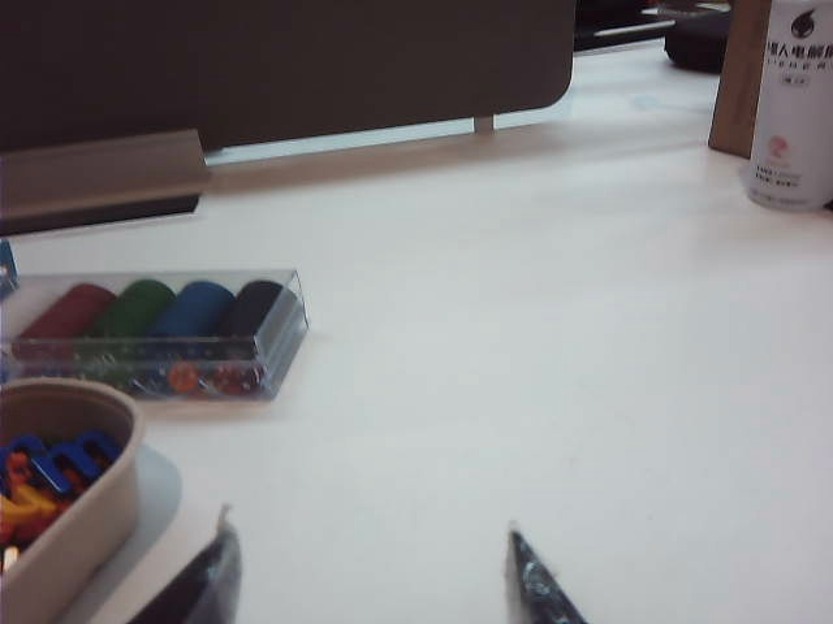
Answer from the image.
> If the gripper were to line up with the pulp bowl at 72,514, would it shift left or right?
From what I can see, left.
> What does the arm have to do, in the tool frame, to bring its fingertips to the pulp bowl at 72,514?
Go 12.2 cm to the left, 9.6 cm down and 8.2 cm forward.
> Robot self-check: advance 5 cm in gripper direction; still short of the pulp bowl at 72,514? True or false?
true
